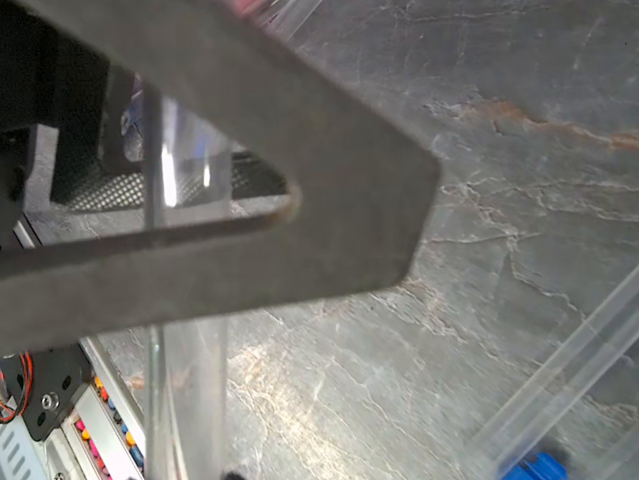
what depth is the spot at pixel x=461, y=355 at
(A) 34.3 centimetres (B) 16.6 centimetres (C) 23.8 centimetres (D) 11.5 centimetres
(C)
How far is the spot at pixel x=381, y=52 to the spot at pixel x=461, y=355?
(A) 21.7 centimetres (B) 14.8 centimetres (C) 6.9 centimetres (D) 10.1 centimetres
(B)
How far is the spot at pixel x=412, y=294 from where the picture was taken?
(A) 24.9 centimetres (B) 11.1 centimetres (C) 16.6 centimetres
(A)
